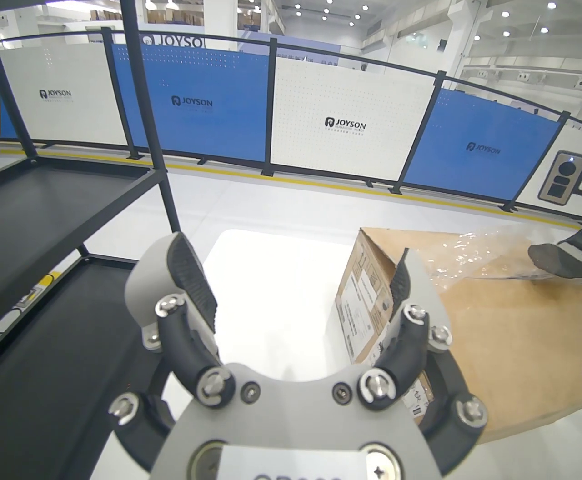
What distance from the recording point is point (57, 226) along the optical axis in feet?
1.061

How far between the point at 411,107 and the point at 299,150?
1.137 m

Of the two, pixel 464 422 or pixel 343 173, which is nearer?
pixel 464 422

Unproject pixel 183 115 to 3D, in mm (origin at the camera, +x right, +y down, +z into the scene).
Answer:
(-1134, -1251, 2116)

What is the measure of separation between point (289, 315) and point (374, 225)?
1.687 metres

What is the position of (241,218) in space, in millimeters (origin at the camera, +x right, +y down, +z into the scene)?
(-436, -175, 1741)

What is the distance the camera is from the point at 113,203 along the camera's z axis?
37.9 centimetres

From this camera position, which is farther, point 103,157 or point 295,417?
point 103,157

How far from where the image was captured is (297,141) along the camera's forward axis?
226.0cm

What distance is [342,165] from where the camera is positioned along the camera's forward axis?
239.7 cm

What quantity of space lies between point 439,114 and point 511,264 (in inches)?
95.03

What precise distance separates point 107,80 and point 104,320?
2.504 metres

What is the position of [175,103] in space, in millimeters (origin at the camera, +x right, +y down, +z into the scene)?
(-1178, -1330, 2042)

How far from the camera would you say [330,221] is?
6.118 feet

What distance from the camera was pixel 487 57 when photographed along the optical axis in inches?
129.31

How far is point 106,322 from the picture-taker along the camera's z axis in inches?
21.76

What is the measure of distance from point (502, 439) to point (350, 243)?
1.401 meters

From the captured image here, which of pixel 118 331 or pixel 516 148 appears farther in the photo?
pixel 516 148

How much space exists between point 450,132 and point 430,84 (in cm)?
52.5

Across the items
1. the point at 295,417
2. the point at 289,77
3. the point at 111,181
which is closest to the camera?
the point at 295,417

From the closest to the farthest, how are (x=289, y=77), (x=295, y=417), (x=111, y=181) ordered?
(x=295, y=417) → (x=111, y=181) → (x=289, y=77)

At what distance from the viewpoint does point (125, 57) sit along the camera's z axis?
1.782 m

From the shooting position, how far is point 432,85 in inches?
74.03
